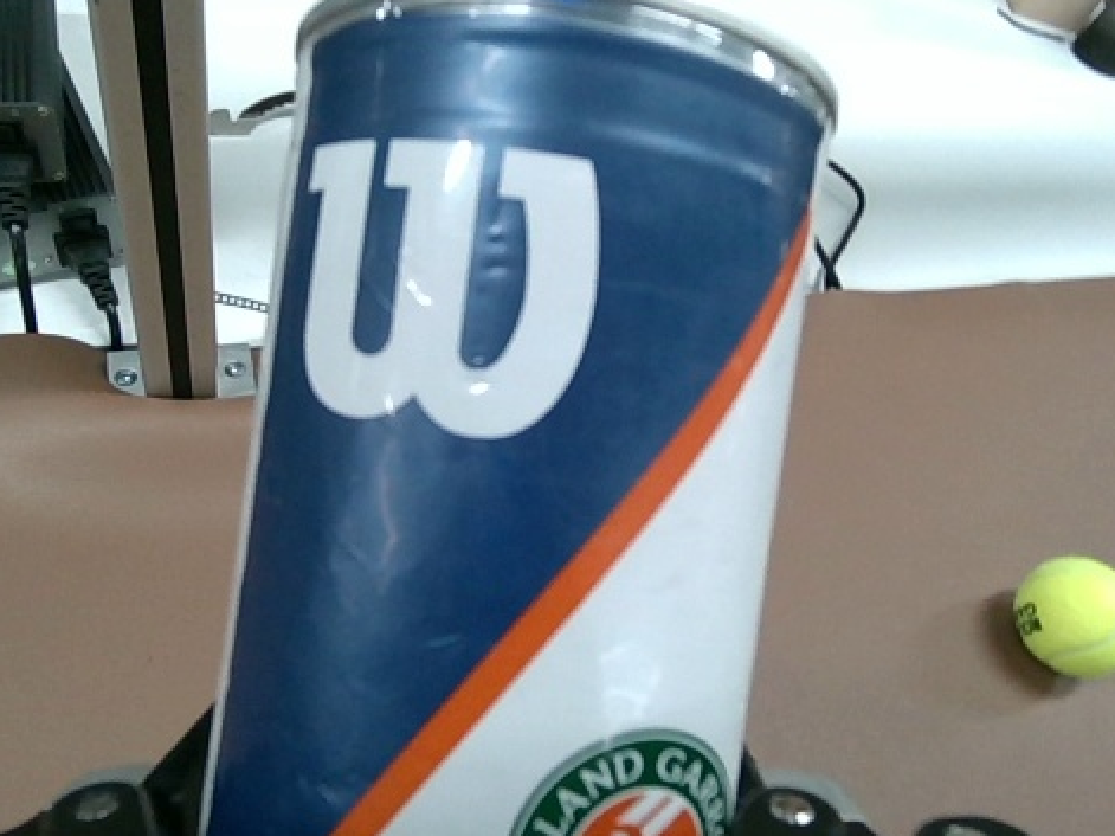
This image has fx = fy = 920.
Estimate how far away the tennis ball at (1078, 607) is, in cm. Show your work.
Actual size ~ 7.0 cm
Edge pixels: (1078, 557), (1078, 676)
Apparent size = 676 - 557 = 119 px
Depth = focal length * actual size / apparent size = 920 * 7.0 / 119 = 54.1 cm
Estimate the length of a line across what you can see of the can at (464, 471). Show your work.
Actual size ~ 6.1 cm
Edge pixels: (255, 446), (772, 510)
Apparent size = sqrt((772 - 255)**2 + (510 - 446)**2) = 521 px
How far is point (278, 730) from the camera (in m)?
0.100
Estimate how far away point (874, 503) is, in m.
0.608
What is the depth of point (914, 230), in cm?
81.5
